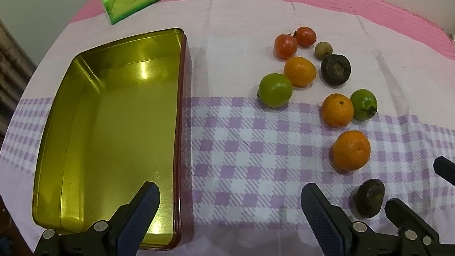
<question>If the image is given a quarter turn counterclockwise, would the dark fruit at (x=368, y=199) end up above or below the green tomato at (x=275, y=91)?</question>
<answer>above</answer>
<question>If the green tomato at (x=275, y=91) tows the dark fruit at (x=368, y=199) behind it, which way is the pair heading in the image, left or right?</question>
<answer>left</answer>
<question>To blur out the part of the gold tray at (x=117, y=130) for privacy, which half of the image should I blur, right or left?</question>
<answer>left</answer>
